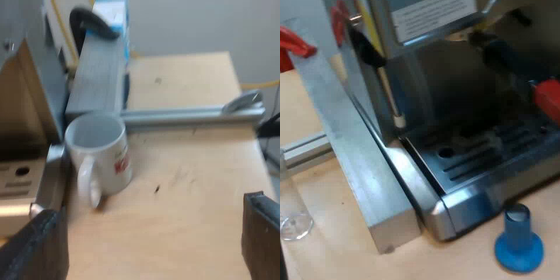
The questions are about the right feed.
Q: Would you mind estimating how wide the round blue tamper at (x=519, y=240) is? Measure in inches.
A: 1.7 inches
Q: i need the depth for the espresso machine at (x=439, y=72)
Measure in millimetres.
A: 507 millimetres
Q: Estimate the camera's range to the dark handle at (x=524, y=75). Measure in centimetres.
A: 34.8 centimetres
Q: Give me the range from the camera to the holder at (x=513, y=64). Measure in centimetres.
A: 36.0 centimetres
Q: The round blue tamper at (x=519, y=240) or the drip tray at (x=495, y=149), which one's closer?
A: the round blue tamper
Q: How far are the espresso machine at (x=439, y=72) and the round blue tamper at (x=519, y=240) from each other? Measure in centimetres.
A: 21.7 centimetres
